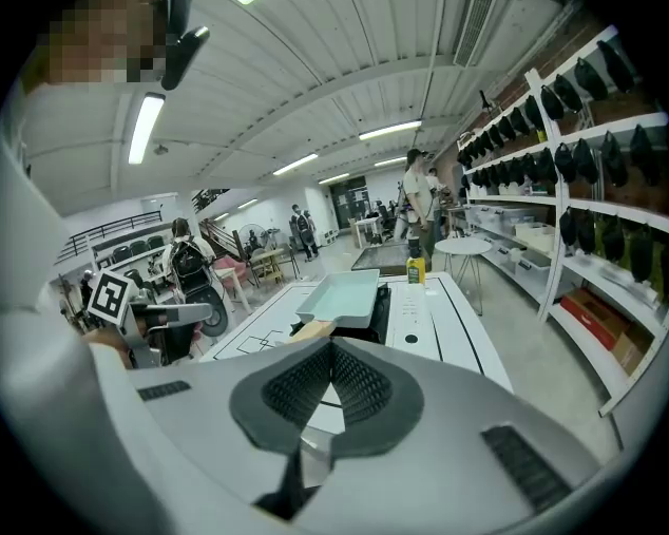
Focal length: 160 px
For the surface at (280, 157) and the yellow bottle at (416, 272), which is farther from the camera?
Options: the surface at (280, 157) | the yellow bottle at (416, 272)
the surface at (280, 157)
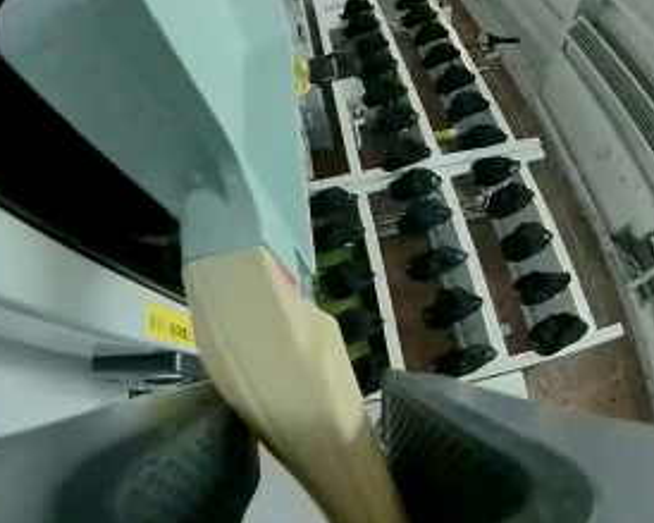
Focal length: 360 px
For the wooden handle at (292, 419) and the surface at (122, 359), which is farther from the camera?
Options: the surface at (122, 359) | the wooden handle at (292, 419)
the surface at (122, 359)
